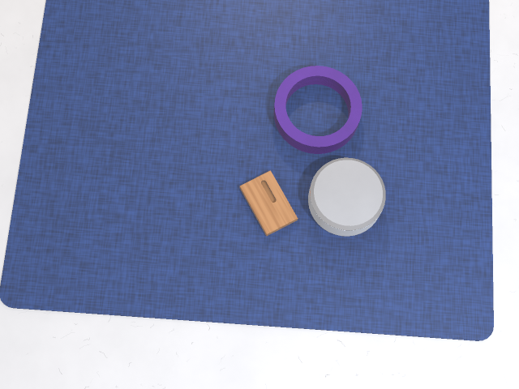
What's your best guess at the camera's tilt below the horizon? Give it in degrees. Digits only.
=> 73
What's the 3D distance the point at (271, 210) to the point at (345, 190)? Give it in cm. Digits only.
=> 8.8
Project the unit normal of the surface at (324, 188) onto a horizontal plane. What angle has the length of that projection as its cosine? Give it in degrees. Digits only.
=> 90
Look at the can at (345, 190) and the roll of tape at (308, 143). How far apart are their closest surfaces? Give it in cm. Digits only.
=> 1.9
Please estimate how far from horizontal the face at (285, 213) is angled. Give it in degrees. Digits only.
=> 0
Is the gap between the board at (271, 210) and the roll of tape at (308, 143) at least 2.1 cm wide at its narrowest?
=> Yes.
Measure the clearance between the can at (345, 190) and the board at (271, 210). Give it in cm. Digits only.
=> 1.7
